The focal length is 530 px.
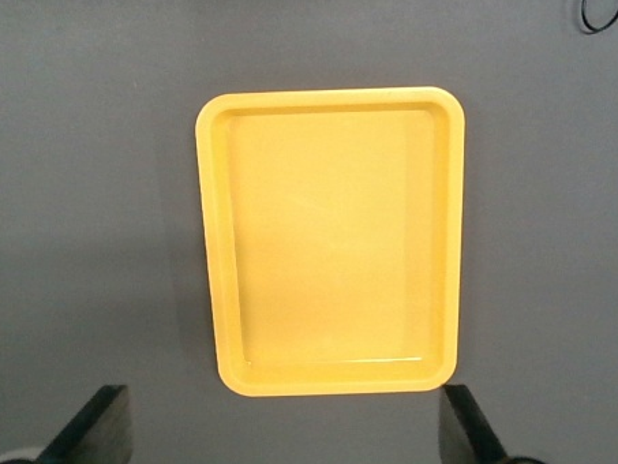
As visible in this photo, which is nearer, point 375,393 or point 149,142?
point 149,142

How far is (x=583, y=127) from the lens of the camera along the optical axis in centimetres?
54.1

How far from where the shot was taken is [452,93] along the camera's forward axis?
1.749 ft

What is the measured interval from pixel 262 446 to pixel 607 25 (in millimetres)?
604

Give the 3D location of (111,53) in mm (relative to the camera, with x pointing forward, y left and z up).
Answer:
(527, 200, 180)

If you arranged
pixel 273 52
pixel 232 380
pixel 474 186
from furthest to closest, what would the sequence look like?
pixel 232 380 > pixel 474 186 > pixel 273 52

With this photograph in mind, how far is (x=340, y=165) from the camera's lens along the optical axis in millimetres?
554

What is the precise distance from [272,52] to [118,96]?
0.165m

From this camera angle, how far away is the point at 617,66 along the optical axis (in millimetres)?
524

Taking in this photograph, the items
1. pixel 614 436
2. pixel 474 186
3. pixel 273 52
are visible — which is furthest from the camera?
pixel 614 436

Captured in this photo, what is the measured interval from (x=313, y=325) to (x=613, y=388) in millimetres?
365

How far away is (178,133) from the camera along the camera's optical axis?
0.548 meters

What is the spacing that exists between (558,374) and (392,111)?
0.367 m

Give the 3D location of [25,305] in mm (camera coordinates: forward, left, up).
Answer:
(605, 326, -84)

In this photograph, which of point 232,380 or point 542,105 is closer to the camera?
point 542,105

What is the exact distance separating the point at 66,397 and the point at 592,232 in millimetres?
638

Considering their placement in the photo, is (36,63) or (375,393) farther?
(375,393)

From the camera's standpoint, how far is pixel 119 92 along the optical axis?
53.7 cm

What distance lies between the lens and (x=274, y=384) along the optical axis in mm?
606

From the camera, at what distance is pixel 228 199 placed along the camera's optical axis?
56.2 centimetres

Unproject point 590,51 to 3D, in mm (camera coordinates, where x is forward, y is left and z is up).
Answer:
(520, -282, 181)

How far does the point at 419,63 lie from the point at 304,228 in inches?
8.17

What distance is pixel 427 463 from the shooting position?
657mm
